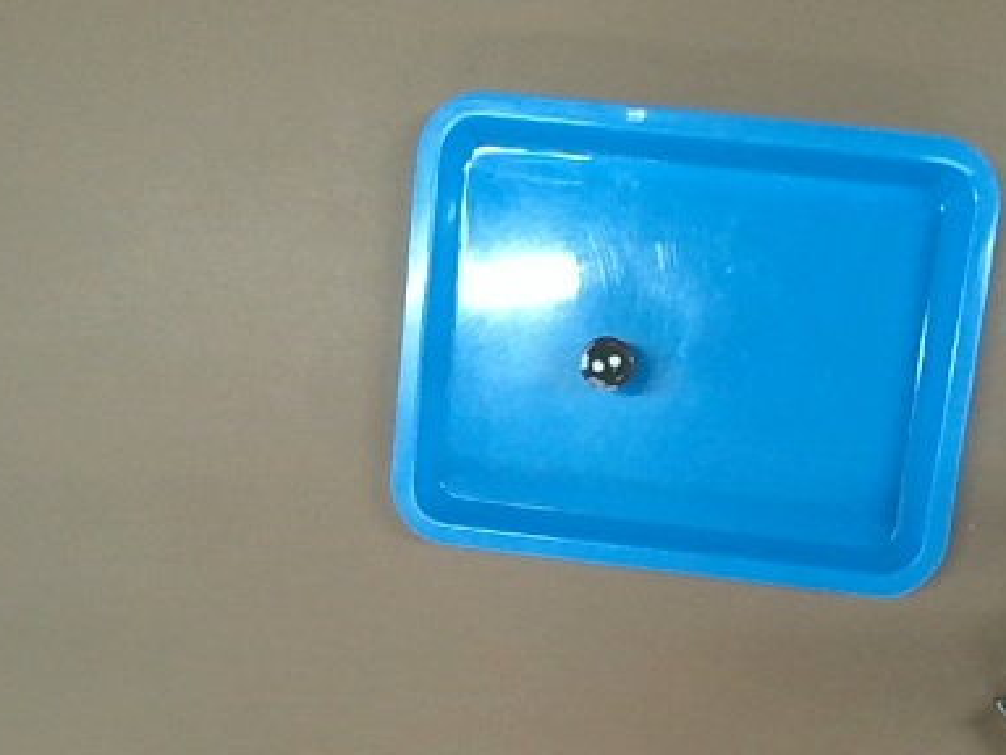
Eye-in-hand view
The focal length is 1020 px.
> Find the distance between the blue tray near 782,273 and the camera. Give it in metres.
0.608
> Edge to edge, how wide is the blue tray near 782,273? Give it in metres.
0.330
